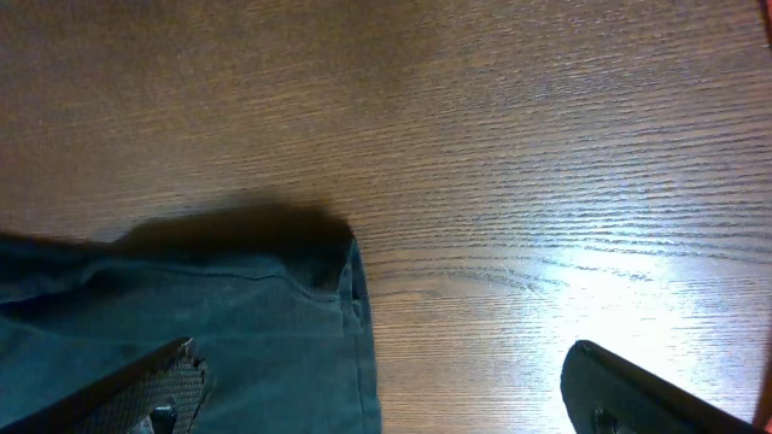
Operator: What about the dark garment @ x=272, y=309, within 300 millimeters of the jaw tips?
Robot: yes
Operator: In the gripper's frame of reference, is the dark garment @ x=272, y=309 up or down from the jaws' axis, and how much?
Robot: 61 millimeters down
